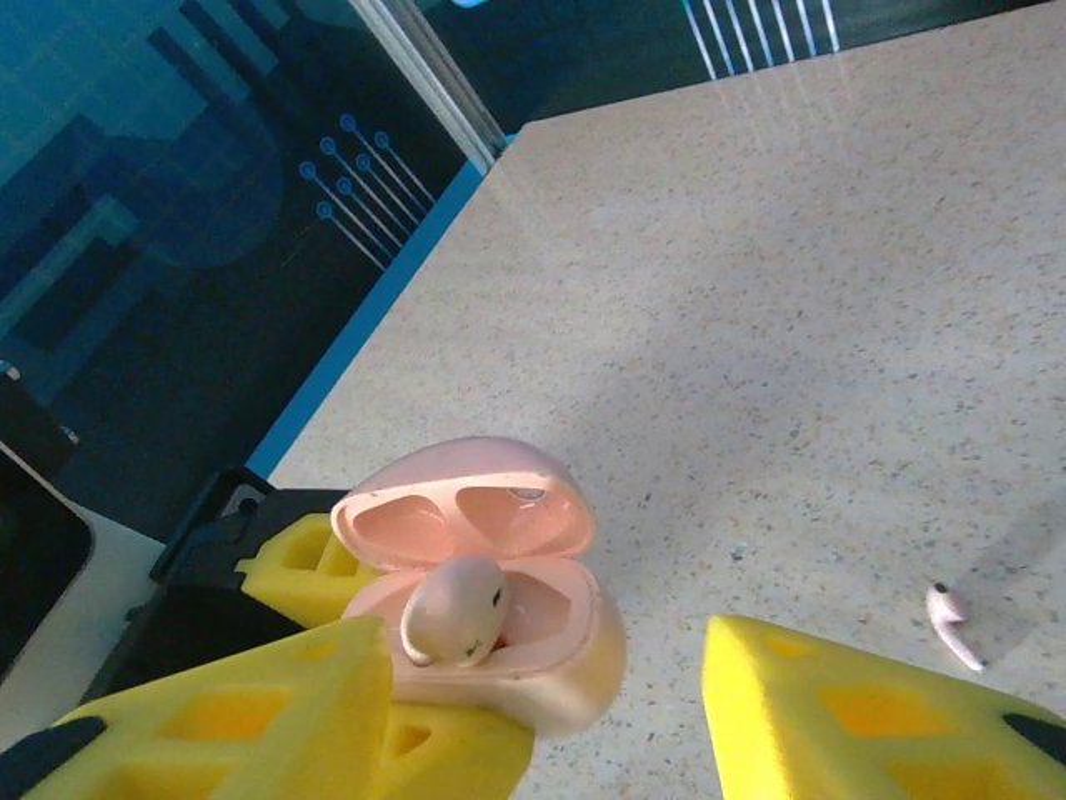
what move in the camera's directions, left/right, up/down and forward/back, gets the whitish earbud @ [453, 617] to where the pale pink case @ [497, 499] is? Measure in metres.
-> 0.006 m right, 0.015 m up, 0.013 m forward
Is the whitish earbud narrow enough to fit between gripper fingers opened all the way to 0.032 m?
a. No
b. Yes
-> b
